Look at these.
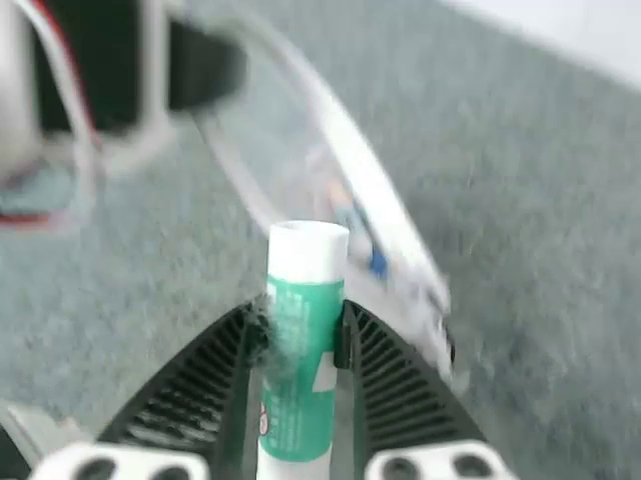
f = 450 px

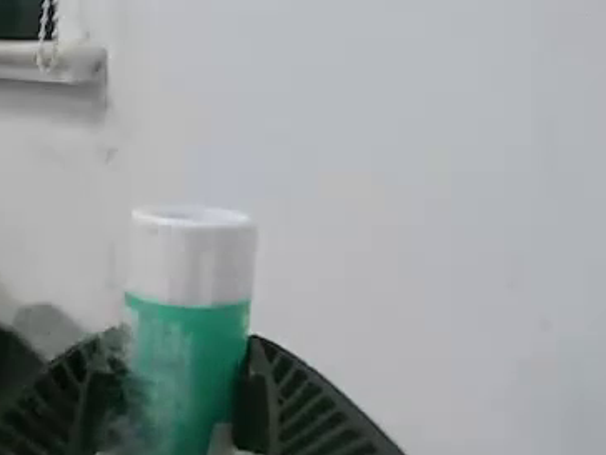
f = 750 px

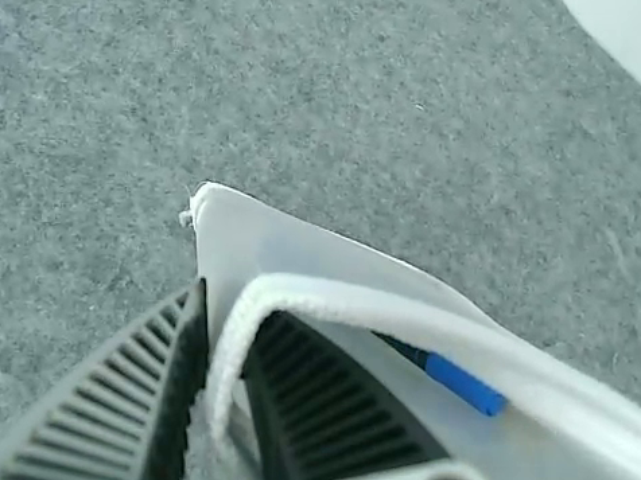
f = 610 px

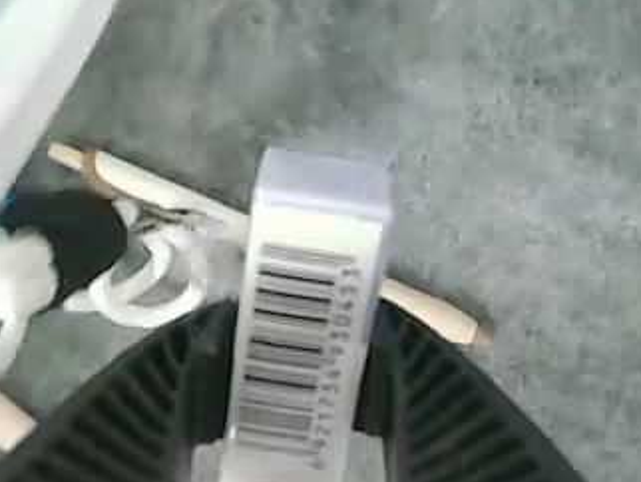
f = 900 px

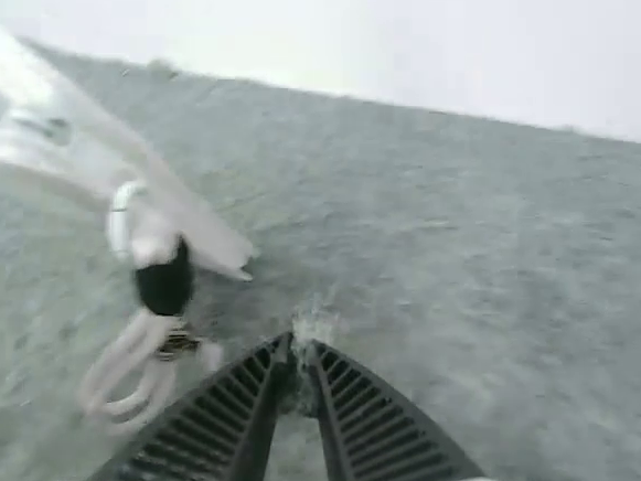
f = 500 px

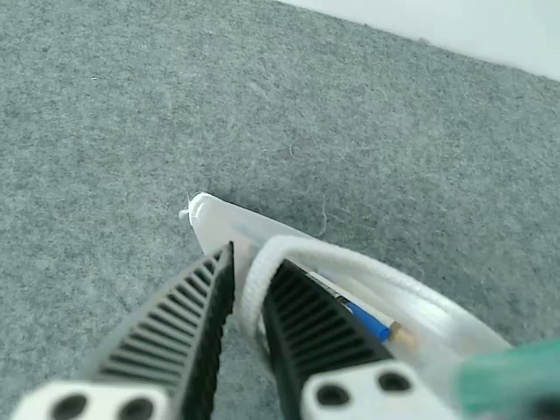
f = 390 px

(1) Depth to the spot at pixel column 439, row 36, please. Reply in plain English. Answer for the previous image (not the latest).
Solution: Maybe 37.2 cm.
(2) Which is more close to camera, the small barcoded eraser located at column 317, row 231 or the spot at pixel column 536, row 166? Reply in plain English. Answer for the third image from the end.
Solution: The small barcoded eraser located at column 317, row 231 is nearer the lens.
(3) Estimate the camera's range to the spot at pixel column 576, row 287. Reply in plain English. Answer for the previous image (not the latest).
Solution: I'd estimate 26.3 cm.
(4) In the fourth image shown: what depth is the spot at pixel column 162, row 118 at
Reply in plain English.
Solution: Roughly 27.7 cm.
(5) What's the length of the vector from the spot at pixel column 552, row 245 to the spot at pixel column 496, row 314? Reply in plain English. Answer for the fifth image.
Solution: About 6.4 cm.
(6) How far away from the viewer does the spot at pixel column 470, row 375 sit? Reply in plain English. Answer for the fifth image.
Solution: Looks like 23.1 cm.
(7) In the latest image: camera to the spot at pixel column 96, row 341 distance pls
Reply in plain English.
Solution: Depth: 26.5 cm.
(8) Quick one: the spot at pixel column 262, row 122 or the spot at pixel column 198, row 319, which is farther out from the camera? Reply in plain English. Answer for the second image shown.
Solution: The spot at pixel column 262, row 122.
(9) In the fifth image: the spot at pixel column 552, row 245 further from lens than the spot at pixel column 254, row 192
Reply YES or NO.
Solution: NO
